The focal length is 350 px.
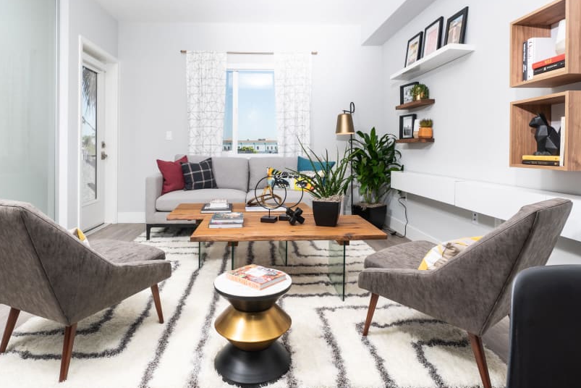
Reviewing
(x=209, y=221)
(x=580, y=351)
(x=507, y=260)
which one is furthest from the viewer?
(x=209, y=221)

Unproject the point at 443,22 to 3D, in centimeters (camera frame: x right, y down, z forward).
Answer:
(137, -155, 317)

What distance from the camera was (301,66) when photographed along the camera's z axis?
459 cm

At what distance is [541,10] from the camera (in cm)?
177

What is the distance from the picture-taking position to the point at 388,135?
456cm

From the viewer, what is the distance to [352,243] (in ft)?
11.4

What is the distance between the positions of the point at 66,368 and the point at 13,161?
199 cm

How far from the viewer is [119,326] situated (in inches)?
71.9

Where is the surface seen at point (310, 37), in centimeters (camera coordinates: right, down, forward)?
(26, -209, 463)

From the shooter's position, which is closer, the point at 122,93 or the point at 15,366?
the point at 15,366

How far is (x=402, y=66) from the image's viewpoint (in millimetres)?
4059

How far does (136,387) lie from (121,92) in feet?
13.3

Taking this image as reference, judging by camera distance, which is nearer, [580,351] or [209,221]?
[580,351]

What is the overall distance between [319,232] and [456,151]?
163cm

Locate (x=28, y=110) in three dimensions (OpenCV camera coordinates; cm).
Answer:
(-215, -69, 279)

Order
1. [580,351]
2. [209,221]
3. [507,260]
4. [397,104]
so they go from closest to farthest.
[580,351], [507,260], [209,221], [397,104]

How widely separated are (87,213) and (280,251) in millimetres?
2442

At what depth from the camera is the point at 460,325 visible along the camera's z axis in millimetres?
1432

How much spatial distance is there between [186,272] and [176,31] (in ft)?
11.0

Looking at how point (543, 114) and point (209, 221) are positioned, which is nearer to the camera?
point (543, 114)

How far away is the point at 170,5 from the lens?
13.0 ft

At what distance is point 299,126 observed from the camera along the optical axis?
183 inches

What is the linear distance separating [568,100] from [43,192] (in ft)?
12.3
